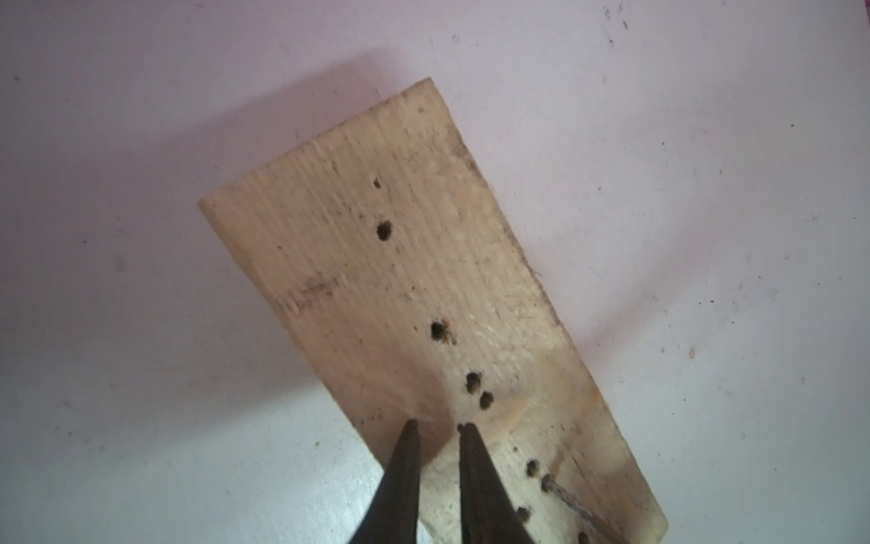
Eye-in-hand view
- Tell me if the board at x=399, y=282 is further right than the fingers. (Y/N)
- N
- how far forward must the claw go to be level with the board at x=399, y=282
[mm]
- approx. 25 mm
